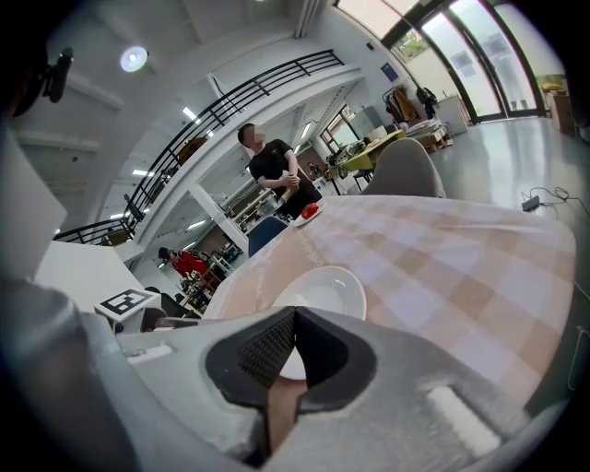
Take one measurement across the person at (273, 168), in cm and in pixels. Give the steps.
Physical span ≈ 44.1 cm
Edge pixels: (255, 180), (295, 155)
Span in the image = sqrt((295 - 255)^2 + (180 - 155)^2) = 47 px
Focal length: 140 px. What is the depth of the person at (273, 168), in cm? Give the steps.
Depth = focal length * physical span / span in the image = 140 * 44.1 / 47 = 131.4 cm
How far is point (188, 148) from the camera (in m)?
2.482
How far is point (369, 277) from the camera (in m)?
0.153
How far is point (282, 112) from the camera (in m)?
2.384
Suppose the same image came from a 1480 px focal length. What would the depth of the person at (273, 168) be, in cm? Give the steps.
Depth = focal length * physical span / span in the image = 1480 * 44.1 / 47 = 1388.7 cm
